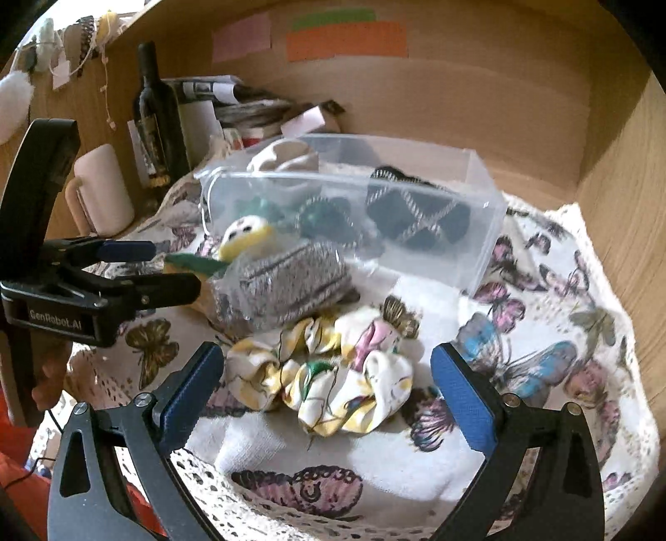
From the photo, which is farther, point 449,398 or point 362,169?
point 362,169

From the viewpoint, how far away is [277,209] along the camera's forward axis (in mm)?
200

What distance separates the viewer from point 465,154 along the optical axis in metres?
0.241

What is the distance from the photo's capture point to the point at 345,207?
176 mm

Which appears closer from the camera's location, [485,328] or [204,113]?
[485,328]

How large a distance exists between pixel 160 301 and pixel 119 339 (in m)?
0.083

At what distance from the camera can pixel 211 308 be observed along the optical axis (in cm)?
14.6

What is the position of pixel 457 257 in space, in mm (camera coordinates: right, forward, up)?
(92, 164, 13)

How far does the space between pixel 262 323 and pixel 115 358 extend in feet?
0.405

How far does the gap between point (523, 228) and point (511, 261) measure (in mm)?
80

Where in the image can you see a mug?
(104, 187)

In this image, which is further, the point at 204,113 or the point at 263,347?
the point at 204,113

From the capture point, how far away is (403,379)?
0.106m

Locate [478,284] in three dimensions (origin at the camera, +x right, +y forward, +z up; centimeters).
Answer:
(11.3, 16.8, -0.6)

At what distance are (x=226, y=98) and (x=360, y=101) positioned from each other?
0.213 metres

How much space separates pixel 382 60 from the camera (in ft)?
0.949

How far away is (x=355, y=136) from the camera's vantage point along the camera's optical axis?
0.283 m

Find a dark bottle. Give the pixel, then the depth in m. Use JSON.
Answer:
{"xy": [152, 116], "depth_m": 0.250}

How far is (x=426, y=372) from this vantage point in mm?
129
